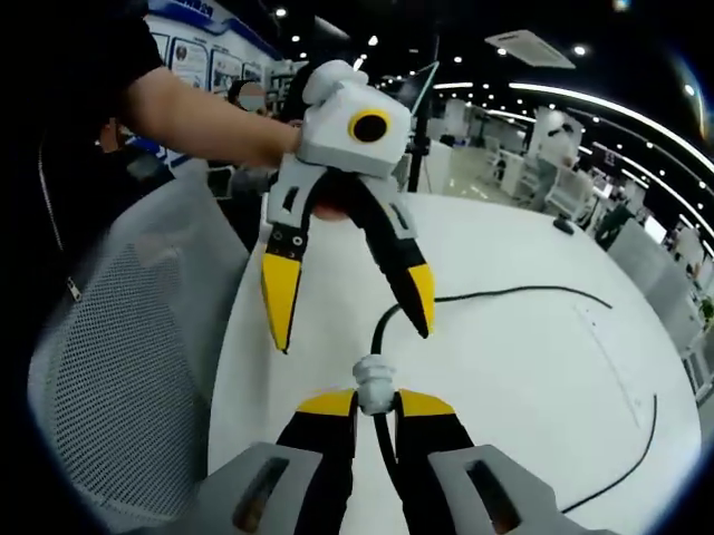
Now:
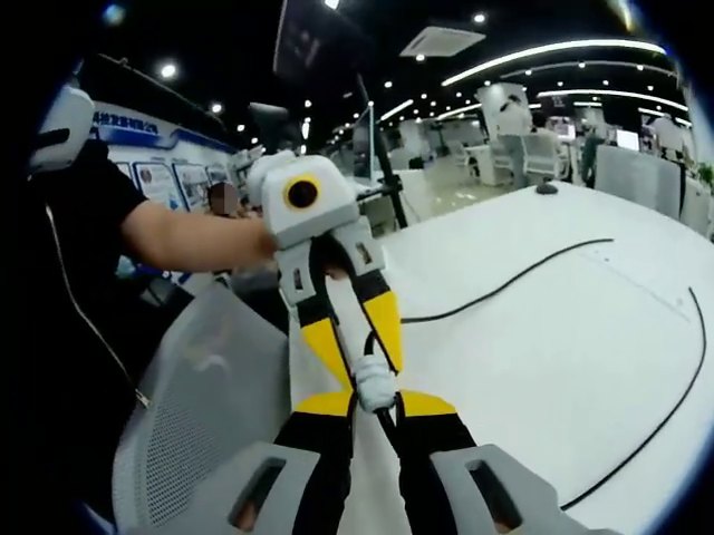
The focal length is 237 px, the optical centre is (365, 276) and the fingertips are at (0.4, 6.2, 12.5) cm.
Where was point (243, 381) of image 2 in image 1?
[191, 288]
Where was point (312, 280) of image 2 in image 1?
[305, 208]
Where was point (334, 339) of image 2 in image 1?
[293, 290]
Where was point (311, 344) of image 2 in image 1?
[264, 278]
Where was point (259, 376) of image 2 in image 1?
[208, 287]
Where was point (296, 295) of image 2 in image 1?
[279, 214]
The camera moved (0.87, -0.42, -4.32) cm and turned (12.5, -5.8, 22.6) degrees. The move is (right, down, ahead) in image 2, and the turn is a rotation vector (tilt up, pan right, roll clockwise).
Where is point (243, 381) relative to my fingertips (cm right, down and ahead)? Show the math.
In image 1: (191, 288)
Lens distortion: too large to triangulate
Depth ≈ 25.9 cm
Right of the camera ≈ -15.9 cm
Down from the camera ≈ 13.9 cm
Offset = (right, down, depth) − fingertips = (-15.9, 13.9, 25.9) − (0.4, 6.2, 12.5) = (-16.3, 7.7, 13.4) cm
Between the fingers? no
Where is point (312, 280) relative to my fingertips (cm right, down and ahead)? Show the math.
In image 1: (305, 208)
Lens distortion: small
Without the rotation = (305, 208) rotated by (-12.5, 5.8, -22.6) degrees = (320, 283)
Disparity in x = 320 − 312 = 8 px, too small to triangulate
Depth ≈ 17.5 cm
Right of the camera = (x − centre x) × depth / focal length = (312 − 365) × 17.5 / 237 = -3.9 cm
Down from the camera = (y − centre y) × depth / focal length = (280 − 276) × 17.5 / 237 = 0.3 cm
Offset = (right, down, depth) − fingertips = (-3.9, 0.3, 17.5) − (0.4, 6.2, 12.5) = (-4.3, -5.9, 5.0) cm
Between the fingers? no
